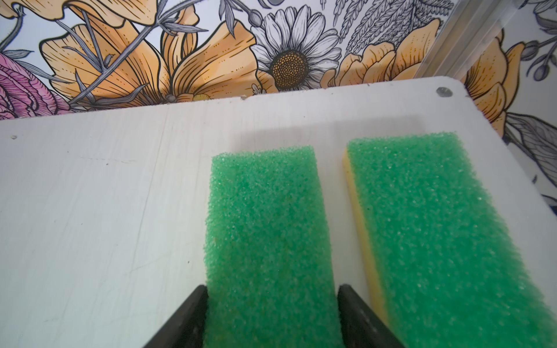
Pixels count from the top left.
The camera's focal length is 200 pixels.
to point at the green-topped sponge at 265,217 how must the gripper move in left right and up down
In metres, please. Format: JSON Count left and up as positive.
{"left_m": 0.005, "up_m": 0.025}
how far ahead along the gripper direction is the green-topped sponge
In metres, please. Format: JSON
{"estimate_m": 0.024}
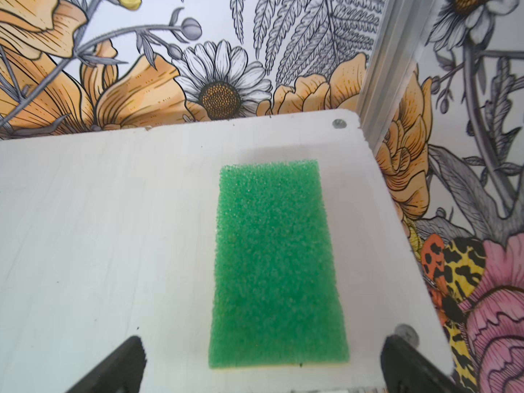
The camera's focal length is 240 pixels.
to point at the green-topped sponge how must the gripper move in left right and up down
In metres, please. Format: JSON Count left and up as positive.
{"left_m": -0.007, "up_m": 0.004}
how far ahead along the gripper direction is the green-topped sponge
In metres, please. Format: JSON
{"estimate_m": 0.039}
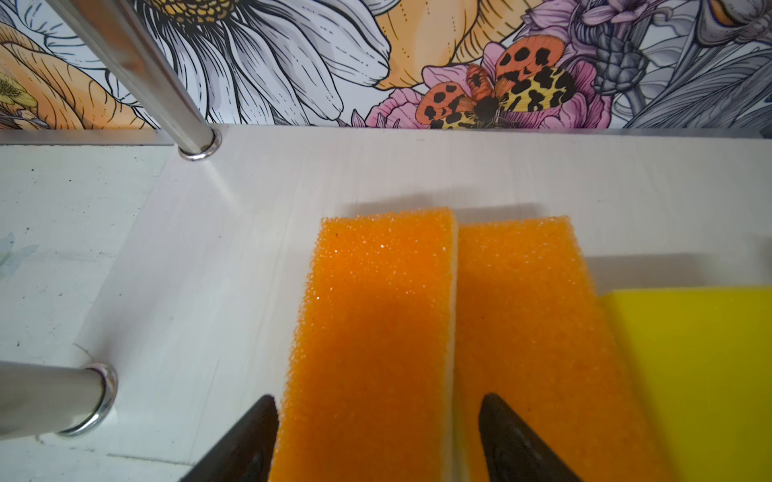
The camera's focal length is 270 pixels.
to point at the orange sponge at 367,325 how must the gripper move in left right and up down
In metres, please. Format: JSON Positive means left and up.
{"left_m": 0.006, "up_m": 0.010}
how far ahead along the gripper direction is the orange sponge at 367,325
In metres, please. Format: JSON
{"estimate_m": 0.028}
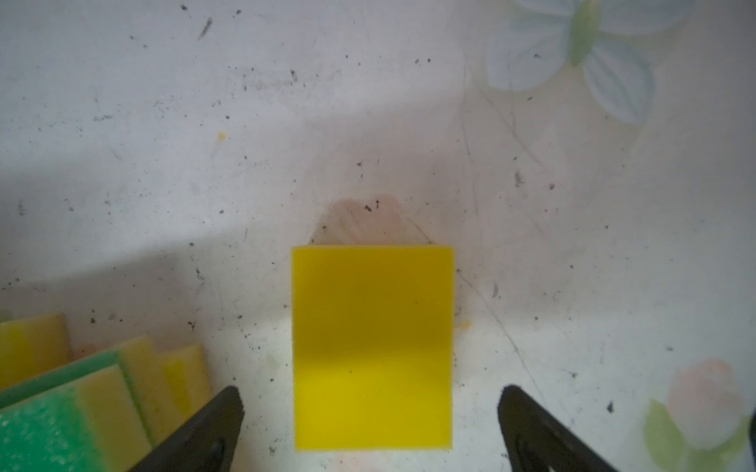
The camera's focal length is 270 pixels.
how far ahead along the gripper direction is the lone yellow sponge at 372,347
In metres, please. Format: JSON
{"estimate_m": 0.022}
